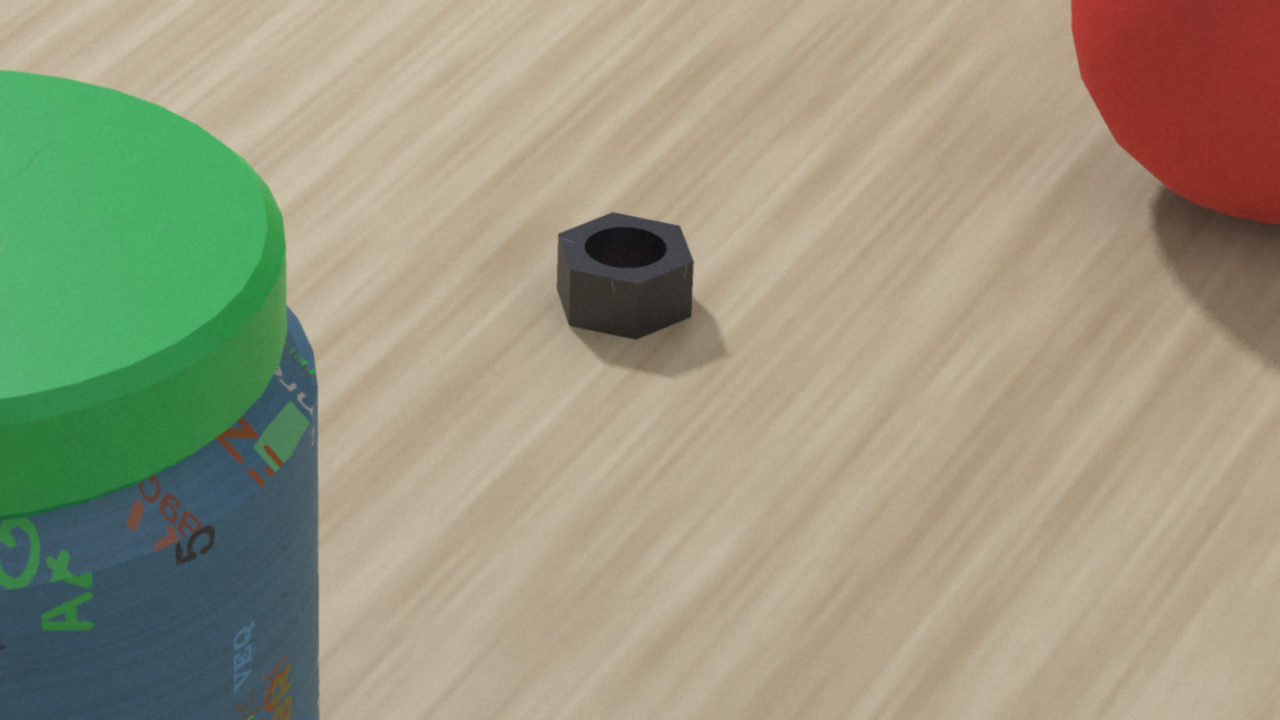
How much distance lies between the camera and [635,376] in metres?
0.697

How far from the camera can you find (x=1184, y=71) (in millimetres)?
709

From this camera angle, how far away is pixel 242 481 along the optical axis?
1.629 ft

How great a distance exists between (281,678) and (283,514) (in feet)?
0.070

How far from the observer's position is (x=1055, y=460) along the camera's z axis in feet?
2.233

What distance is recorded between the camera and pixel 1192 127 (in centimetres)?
71.4

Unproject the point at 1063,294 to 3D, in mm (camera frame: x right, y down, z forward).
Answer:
(66, -10, 722)

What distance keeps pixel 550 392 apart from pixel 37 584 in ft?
0.715

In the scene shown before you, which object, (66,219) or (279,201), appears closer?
(66,219)

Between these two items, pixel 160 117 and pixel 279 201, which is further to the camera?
pixel 279 201

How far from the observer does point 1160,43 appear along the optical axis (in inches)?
27.98

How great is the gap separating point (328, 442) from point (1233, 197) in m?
0.150

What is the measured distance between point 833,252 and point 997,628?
0.105 metres

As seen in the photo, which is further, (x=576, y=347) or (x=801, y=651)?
(x=576, y=347)

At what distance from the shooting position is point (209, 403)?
1.608ft

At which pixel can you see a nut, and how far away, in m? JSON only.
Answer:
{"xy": [624, 275], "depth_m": 0.702}

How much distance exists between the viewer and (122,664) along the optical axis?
491mm

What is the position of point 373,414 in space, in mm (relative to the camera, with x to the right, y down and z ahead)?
(-40, 8, 685)
